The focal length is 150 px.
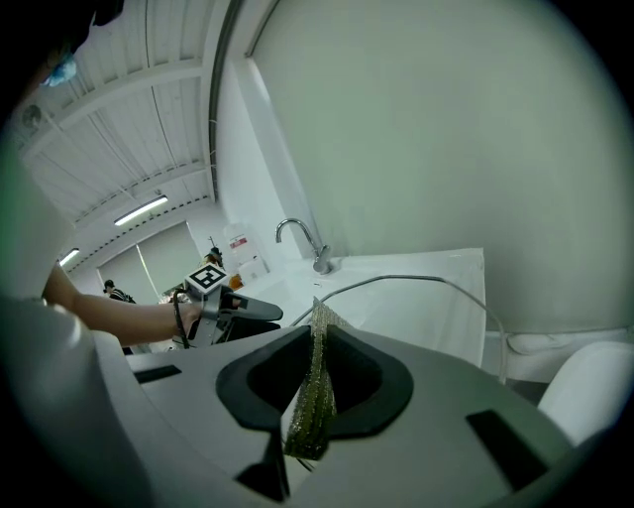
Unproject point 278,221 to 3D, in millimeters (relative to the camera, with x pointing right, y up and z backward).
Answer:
(-254, 192, -918)

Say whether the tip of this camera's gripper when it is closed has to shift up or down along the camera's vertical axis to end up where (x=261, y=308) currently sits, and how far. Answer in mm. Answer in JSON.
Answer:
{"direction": "down", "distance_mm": 48}

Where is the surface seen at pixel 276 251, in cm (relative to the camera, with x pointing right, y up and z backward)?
(-34.3, 0.5, -118.9)

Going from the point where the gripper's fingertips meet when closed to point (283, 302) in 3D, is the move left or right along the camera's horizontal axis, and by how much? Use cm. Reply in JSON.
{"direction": "left", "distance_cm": 18.9}

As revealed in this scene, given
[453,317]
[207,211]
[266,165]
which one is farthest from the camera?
[207,211]

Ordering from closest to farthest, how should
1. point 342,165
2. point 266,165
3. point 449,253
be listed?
point 449,253 < point 342,165 < point 266,165

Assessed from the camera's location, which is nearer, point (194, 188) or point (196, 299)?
point (196, 299)

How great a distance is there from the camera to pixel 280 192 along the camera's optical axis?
0.807 metres

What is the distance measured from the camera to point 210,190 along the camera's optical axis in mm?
3095

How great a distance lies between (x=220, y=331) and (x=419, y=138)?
0.673m

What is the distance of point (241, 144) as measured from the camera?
0.939 metres

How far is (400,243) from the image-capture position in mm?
533

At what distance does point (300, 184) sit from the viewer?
862 mm

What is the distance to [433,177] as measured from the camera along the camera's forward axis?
35.9cm

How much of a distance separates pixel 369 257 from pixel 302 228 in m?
0.278

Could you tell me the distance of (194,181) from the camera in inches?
102.37

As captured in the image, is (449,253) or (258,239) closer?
(449,253)

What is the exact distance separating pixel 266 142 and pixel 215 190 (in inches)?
135.95

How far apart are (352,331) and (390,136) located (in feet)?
1.891

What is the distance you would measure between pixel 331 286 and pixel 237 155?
137.2 cm

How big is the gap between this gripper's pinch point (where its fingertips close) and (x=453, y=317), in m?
0.228

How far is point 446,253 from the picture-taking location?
11.71 inches

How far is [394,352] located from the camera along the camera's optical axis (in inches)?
2.54

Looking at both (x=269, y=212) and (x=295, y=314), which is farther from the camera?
(x=269, y=212)

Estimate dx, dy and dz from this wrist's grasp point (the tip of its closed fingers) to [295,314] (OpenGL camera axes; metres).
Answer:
(-0.101, -0.232, -0.549)

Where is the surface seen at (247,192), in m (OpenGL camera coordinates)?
(-0.654, 0.537, -1.235)

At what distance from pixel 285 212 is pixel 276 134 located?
53.8 centimetres
